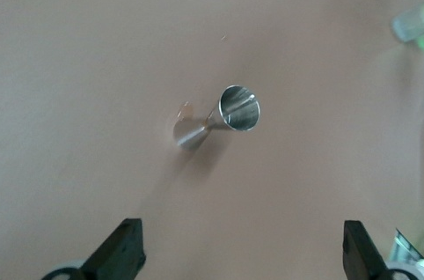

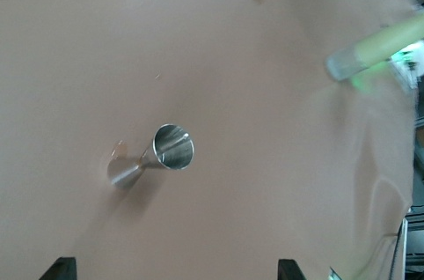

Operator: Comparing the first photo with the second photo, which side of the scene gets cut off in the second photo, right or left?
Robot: left
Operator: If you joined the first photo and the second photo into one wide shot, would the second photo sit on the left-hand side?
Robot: no
